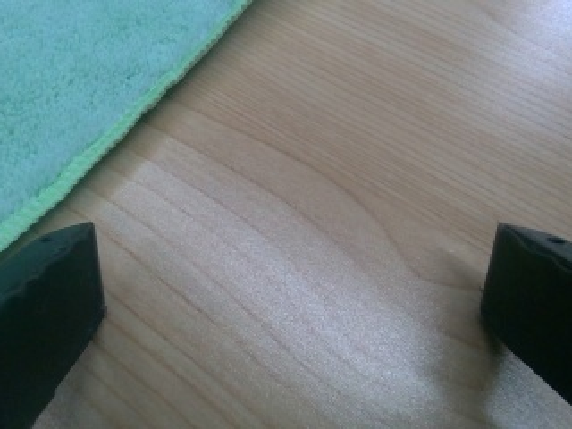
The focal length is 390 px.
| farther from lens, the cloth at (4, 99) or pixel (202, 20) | pixel (202, 20) |
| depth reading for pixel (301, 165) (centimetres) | 11.6 |
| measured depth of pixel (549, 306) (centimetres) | 7.1 |
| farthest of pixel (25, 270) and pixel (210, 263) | pixel (210, 263) |
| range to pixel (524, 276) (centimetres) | 7.6 |
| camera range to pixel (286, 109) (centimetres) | 12.5 |
